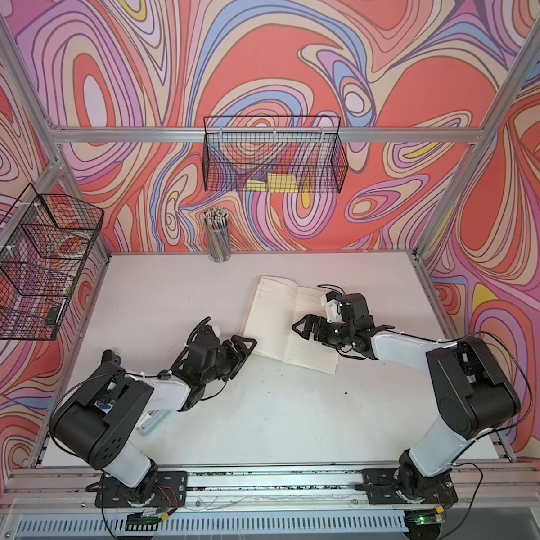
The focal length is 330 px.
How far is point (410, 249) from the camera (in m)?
1.267
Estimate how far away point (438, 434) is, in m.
0.569
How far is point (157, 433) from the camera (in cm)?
83.1
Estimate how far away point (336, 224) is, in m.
1.187
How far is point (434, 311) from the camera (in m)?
1.085
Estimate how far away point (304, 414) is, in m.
0.858
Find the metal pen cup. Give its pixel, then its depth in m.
(217, 225), 1.077 m
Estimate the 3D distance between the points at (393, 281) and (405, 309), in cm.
11.4
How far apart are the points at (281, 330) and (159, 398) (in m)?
0.477
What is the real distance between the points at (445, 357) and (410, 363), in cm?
10.1
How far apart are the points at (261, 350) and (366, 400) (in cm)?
30.7
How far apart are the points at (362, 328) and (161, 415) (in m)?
0.539
